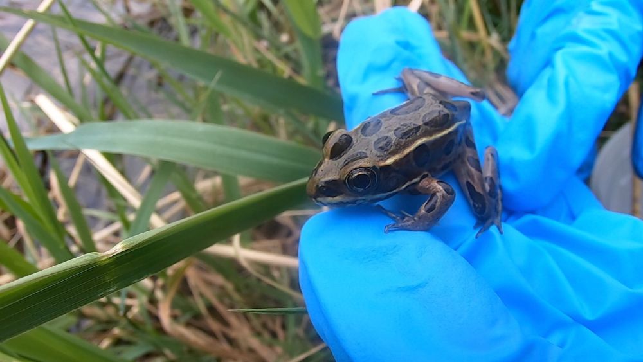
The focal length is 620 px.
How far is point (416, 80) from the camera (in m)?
0.145
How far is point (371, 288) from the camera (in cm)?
11.0
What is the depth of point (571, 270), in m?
0.126
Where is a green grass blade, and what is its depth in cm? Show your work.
Pixel: (193, 148)
Edges: (31, 140), (319, 158)
Size in pixels = sqrt((319 - 31)^2 + (158 - 140)^2) = 289 px
Physical size ≈ 6.2 cm
Distance from the camera = focal length * physical size / size in pixels = 620 * 6.2 / 289 = 13.3 cm
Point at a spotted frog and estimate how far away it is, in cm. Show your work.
Pixel: (413, 157)
Edges: (314, 168), (492, 147)
Size in pixels = sqrt((492 - 314)^2 + (168 - 147)^2) = 179 px
Physical size ≈ 3.8 cm
Distance from the camera = focal length * physical size / size in pixels = 620 * 3.8 / 179 = 13.2 cm
